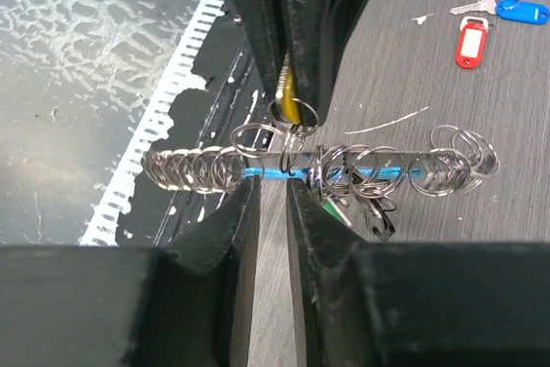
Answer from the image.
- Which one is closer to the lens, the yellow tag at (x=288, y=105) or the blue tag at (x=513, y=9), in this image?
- The yellow tag
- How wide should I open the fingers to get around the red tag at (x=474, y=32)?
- ~2.3 centimetres
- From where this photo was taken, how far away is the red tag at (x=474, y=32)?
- ~36.2 centimetres
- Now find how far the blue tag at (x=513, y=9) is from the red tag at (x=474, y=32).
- ~4.8 centimetres
